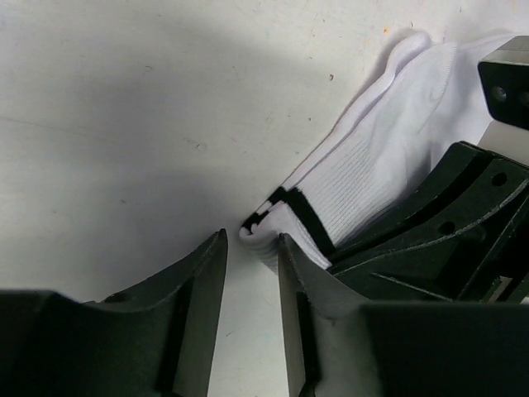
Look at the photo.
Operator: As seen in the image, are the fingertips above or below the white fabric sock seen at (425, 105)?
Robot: Below.
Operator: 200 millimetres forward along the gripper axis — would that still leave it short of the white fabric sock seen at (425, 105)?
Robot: Nope.
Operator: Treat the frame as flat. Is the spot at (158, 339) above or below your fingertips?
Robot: Below.
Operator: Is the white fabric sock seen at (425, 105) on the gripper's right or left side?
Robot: right
